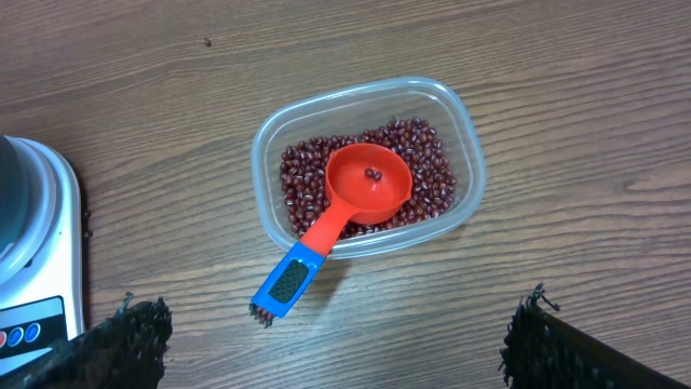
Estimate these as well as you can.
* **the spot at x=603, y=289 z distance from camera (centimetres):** 27.9
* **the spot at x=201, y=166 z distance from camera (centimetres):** 33.5
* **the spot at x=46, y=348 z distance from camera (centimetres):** 28.3
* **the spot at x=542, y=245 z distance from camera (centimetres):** 29.1
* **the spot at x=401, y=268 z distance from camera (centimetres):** 29.5
